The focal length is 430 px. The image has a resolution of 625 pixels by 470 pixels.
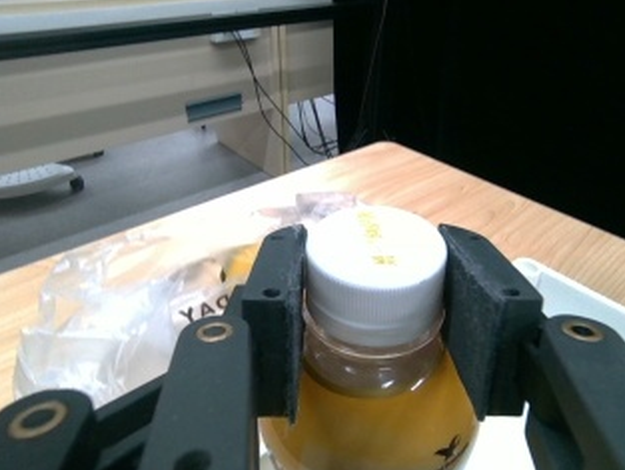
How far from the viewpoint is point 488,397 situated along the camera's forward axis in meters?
0.077

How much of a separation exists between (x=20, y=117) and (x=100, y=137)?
0.210 metres

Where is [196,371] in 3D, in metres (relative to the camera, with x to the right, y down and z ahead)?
(-0.016, 0.019, 0.061)

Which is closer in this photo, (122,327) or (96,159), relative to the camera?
(122,327)

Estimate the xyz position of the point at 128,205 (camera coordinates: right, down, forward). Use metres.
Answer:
(-0.719, -0.117, 1.721)

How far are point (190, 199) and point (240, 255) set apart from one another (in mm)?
1438

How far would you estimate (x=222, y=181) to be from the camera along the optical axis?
6.170 ft

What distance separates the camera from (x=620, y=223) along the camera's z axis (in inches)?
48.59

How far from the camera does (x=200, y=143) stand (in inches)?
87.10

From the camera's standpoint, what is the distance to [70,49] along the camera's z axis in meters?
0.923

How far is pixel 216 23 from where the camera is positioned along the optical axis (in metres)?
1.100

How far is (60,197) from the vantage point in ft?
5.845

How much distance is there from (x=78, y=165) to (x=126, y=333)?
2.034m

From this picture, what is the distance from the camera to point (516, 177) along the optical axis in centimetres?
144.6

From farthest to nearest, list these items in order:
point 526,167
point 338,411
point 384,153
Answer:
1. point 526,167
2. point 384,153
3. point 338,411

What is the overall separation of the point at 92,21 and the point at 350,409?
135.4 centimetres

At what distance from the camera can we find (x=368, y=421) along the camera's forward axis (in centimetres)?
8.6

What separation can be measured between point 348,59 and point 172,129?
0.639 metres

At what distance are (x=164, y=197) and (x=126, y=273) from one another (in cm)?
151.5

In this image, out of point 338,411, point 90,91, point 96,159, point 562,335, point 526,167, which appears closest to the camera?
point 562,335

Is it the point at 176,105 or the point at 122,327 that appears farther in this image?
the point at 176,105

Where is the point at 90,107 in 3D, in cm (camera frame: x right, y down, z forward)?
(-65.6, -37.9, 130.2)

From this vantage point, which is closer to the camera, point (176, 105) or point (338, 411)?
point (338, 411)
